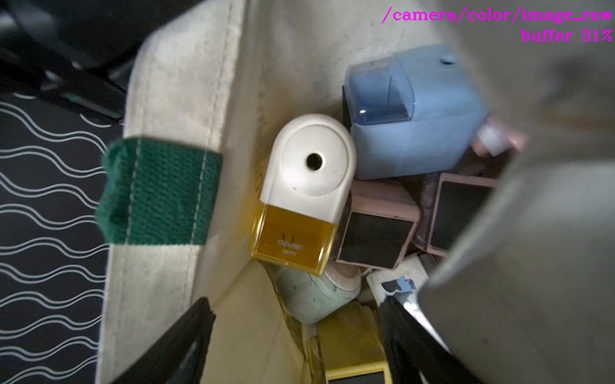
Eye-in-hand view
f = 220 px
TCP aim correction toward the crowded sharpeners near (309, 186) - Right by 0.004 metres, up by 0.040 metres
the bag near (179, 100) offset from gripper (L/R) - Left by 0.045 metres
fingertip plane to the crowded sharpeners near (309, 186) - 0.037 metres
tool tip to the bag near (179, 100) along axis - 0.022 metres
